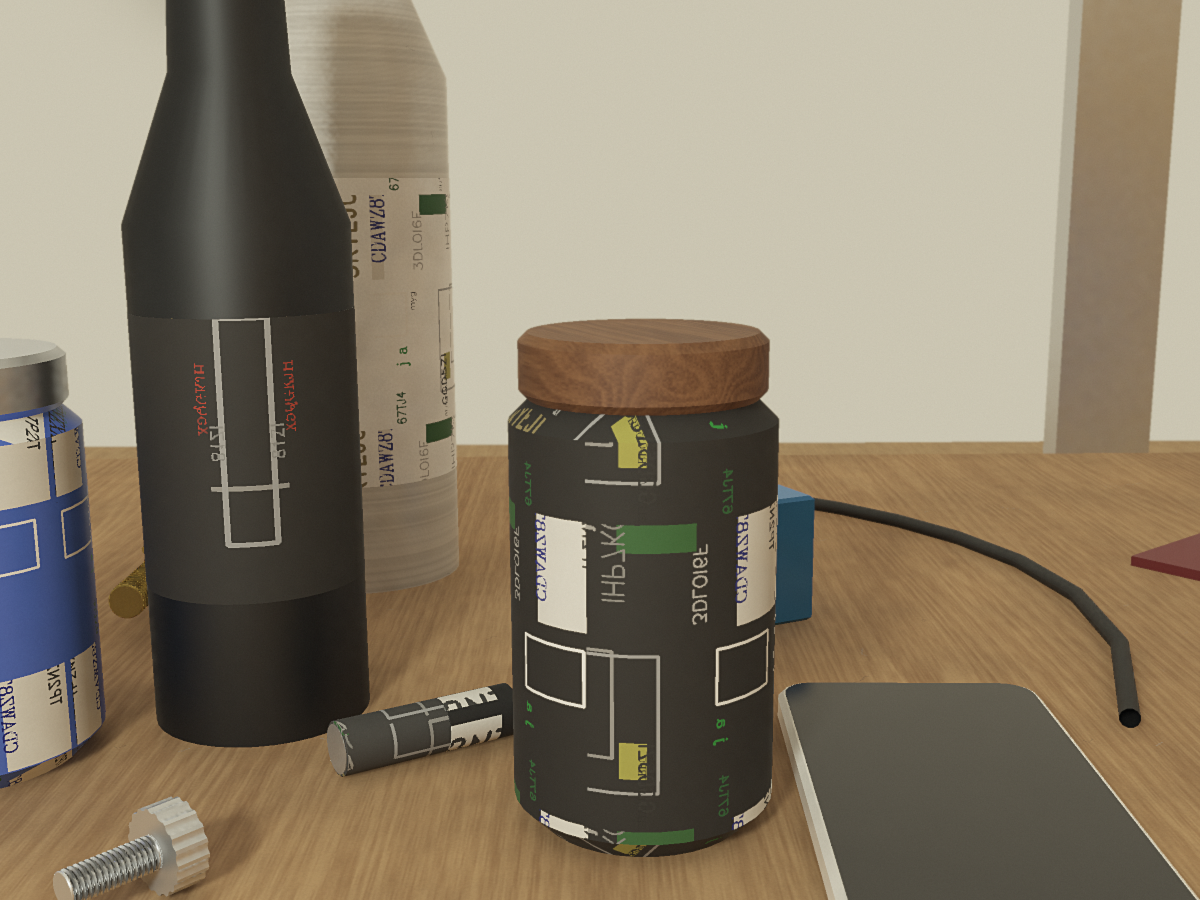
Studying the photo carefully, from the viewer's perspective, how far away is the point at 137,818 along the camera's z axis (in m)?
0.29

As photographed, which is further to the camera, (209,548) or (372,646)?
(372,646)

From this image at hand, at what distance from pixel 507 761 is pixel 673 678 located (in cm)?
8.3

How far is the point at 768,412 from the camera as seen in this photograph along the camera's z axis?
11.97 inches

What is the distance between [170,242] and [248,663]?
0.11 meters

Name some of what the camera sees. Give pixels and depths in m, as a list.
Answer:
- battery (420, 729): 0.352 m

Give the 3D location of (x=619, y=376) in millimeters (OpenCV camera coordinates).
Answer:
(4, -15, 282)

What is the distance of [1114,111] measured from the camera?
3121 millimetres

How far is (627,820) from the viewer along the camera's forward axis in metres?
0.30

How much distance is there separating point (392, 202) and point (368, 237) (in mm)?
15

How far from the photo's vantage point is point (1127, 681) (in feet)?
1.30

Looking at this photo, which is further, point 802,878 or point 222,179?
point 222,179

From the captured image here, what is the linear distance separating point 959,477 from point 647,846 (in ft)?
1.43

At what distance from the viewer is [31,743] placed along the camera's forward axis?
1.115ft

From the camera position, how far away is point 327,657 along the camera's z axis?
0.37 meters

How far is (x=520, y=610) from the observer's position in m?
0.31

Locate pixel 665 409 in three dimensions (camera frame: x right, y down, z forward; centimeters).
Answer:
(1.4, -0.8, 28.3)

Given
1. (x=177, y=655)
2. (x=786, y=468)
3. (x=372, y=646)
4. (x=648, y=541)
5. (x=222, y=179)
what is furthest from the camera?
(x=786, y=468)
